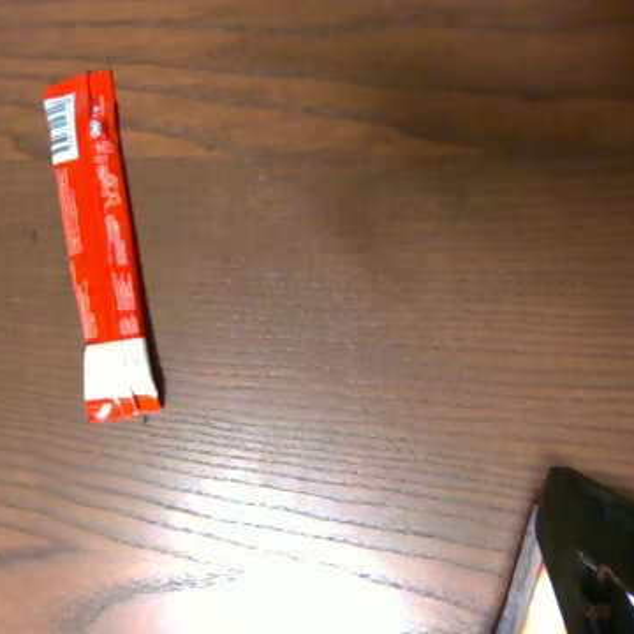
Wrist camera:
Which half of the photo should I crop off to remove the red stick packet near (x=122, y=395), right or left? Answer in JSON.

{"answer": "left"}

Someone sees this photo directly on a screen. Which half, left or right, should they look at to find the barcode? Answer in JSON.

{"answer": "left"}

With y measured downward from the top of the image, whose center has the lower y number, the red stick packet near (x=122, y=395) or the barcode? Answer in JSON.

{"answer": "the barcode"}

